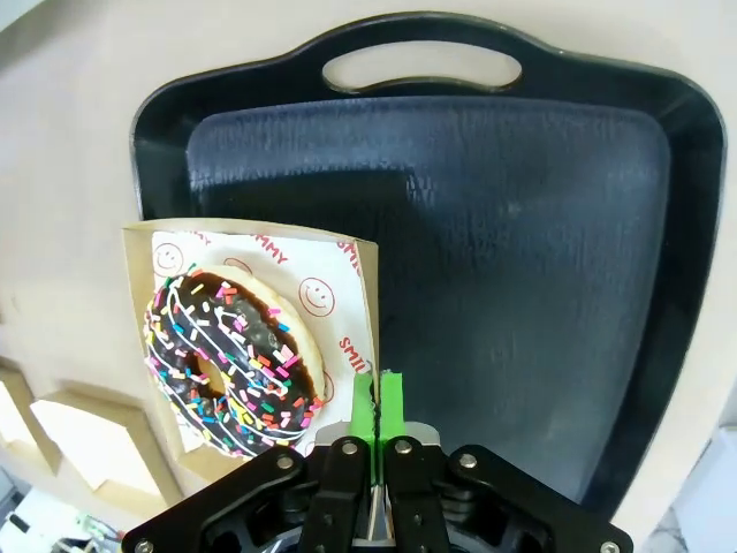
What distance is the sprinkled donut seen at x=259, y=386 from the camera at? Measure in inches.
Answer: 6.0 inches
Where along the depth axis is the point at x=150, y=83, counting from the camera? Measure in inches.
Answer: 7.2 inches
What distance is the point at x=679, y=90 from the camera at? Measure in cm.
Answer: 13.2 centimetres
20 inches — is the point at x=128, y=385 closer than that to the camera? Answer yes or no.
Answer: Yes
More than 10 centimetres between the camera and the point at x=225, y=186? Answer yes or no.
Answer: Yes
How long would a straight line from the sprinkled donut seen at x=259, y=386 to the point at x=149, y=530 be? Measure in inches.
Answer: 3.2 inches
